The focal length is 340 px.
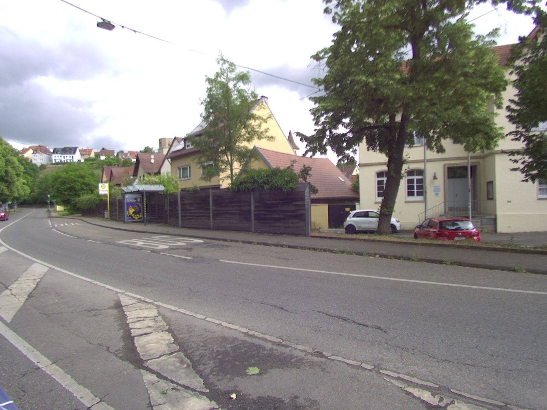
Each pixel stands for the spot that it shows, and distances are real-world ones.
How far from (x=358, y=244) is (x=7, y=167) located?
6032 centimetres

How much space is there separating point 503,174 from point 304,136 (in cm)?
1296

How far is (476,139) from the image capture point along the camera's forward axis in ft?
46.4

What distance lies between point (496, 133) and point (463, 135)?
1067mm

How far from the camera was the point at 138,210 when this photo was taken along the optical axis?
1019 inches

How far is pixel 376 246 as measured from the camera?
1042 centimetres

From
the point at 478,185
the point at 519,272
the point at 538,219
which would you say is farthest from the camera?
the point at 478,185

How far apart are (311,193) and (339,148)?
2910 mm

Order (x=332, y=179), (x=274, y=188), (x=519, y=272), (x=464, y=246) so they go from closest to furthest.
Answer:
(x=519, y=272) → (x=464, y=246) → (x=274, y=188) → (x=332, y=179)

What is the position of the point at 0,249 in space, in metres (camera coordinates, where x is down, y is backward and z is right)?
(1.65, -12.30, -10.39)

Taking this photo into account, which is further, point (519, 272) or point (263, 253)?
point (263, 253)

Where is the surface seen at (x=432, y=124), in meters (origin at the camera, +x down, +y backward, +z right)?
(-3.22, -14.49, 6.49)

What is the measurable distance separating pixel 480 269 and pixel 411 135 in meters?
8.41

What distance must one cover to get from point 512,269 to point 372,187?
17976 millimetres

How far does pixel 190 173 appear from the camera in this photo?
35684 mm

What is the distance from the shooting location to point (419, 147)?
2407cm

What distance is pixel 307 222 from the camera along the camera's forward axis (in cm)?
1337

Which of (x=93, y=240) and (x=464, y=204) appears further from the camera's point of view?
(x=464, y=204)

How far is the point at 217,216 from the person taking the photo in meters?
17.1

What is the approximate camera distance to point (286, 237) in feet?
44.8

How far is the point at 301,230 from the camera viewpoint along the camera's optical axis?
1362 centimetres

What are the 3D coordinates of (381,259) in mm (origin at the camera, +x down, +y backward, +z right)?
(1365, -9072, 2786)

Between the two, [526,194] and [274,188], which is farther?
[526,194]
